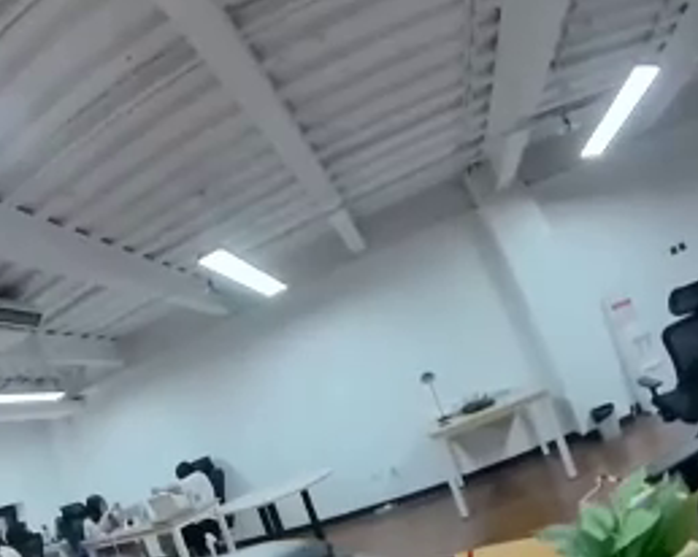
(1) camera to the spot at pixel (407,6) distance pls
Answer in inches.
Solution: 83.2 inches
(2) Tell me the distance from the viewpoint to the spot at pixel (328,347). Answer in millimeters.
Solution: 4330 millimeters
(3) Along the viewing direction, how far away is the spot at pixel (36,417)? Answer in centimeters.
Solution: 448.3 centimeters
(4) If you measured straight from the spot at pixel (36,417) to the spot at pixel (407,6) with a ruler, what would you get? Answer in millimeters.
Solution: 6177 millimeters
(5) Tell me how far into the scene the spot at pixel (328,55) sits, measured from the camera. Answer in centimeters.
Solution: 225.8 centimeters
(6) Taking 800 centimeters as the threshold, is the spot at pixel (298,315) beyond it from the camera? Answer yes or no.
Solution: No
